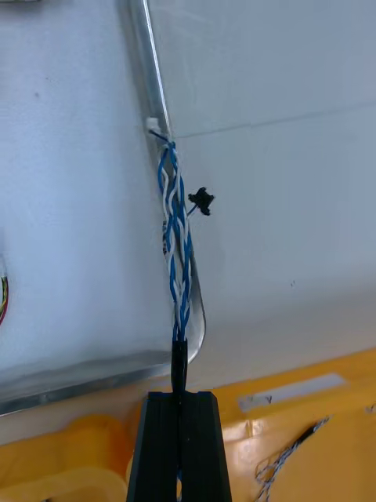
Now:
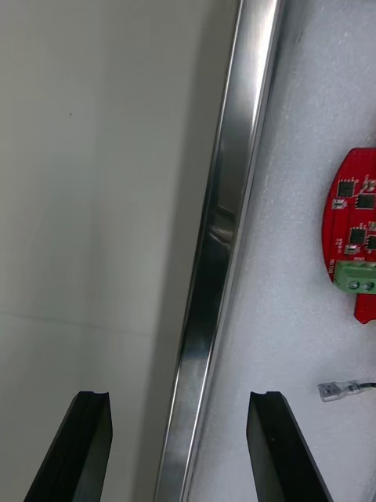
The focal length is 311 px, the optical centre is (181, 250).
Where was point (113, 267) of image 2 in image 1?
out of view
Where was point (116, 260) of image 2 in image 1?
out of view
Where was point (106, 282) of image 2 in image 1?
out of view
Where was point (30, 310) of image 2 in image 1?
out of view
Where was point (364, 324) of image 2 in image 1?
out of view
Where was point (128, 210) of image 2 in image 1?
out of view
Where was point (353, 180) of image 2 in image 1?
out of view
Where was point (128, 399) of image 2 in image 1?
out of view
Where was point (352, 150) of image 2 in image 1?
out of view
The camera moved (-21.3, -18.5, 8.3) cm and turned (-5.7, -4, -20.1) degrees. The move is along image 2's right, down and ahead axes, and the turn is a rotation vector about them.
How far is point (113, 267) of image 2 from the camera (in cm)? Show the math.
In image 1: out of view, so can't triangulate
Depth by eye ≈ 13.1 cm
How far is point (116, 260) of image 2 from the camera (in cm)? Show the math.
In image 1: out of view, so can't triangulate
Depth by eye ≈ 13.0 cm
